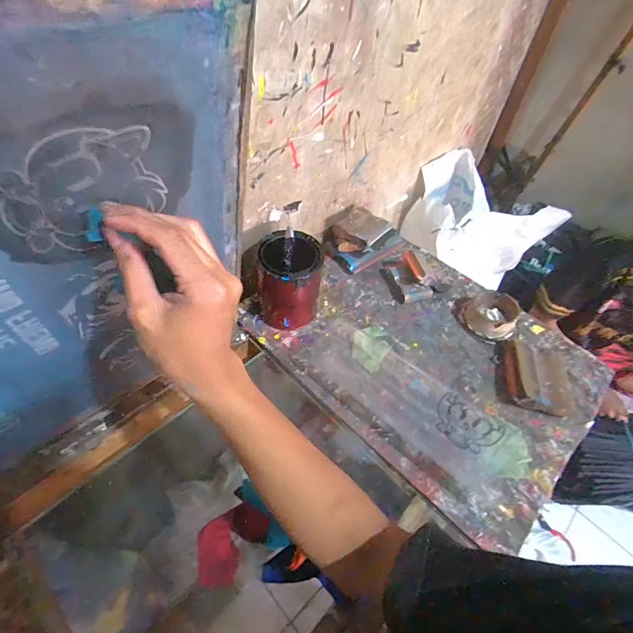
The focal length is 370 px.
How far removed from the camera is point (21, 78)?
173 mm

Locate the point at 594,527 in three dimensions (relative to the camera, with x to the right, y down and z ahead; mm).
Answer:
(785, 597, 1034)

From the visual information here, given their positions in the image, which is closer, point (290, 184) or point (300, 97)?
point (300, 97)

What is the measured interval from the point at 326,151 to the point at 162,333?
0.485 m

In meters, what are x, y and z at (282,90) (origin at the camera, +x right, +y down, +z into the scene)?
(-0.045, -0.303, 0.490)

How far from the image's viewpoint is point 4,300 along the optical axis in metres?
0.256

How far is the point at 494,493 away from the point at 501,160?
5.470 ft

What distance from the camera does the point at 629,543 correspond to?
101.1 centimetres

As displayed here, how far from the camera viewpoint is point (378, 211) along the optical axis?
849mm

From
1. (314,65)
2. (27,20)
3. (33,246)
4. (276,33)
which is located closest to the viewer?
(27,20)

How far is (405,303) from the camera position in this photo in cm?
69.5

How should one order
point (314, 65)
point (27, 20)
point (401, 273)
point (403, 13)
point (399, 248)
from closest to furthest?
point (27, 20) < point (314, 65) < point (403, 13) < point (401, 273) < point (399, 248)

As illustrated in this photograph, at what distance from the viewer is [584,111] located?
141.0 centimetres

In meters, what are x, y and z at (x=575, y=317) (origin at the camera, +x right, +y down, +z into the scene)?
(0.725, 0.004, 1.025)

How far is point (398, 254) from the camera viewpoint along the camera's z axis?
2.603ft

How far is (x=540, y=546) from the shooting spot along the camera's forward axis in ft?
2.852

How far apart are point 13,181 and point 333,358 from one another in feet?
1.560

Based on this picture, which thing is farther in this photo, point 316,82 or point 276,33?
point 316,82

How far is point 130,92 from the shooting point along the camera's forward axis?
21.4cm

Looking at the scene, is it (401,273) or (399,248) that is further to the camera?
(399,248)

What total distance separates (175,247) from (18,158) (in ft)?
0.295

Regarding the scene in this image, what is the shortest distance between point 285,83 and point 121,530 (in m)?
0.860

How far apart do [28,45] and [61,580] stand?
776 millimetres
